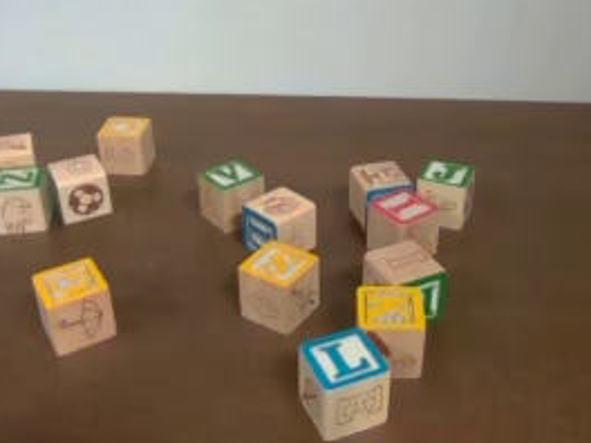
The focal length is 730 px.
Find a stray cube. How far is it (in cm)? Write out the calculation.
Pixel: (345, 379)
Opposite edges: (332, 334), (358, 431)
Span in pixels = sqrt((358 - 332)^2 + (431 - 334)^2) = 100 px
Actual span: about 4.2 cm
Depth = focal length * actual span / span in pixels = 730 * 4.2 / 100 = 30.7 cm
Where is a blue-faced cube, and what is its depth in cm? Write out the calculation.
Pixel: (280, 213)
Opposite edges: (242, 219), (314, 219)
Span in pixels = 314 - 242 = 72 px
Actual span: about 4.1 cm
Depth = focal length * actual span / span in pixels = 730 * 4.1 / 72 = 41.6 cm
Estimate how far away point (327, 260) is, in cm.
41.8
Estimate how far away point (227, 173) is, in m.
0.448
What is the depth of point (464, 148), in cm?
54.0
